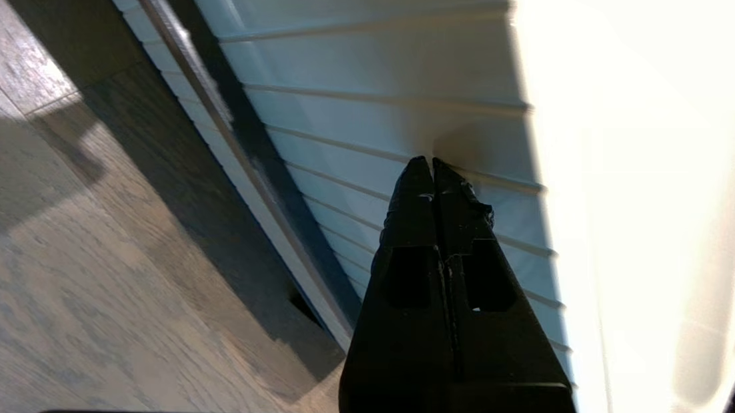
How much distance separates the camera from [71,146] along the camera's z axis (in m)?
0.411

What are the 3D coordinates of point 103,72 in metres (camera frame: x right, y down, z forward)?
(-0.247, -0.126, 0.413)

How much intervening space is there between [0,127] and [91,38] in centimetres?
10.8

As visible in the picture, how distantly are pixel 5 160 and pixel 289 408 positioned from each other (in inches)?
17.81

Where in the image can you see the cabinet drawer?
(389,77)

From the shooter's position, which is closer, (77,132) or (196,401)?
(77,132)

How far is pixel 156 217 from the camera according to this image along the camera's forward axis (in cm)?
46.5

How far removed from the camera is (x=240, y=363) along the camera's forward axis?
0.559m

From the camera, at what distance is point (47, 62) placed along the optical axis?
0.388m

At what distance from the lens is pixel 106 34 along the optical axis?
40.8 centimetres

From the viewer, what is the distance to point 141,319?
18.72 inches

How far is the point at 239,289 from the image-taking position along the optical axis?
0.537 meters

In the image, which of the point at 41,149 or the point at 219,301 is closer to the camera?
the point at 41,149

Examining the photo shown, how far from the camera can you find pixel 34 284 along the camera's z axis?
0.415 metres

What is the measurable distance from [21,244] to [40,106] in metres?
0.126

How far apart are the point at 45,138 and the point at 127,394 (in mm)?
280

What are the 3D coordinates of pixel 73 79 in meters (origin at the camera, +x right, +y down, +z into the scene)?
(-0.267, -0.116, 0.401)
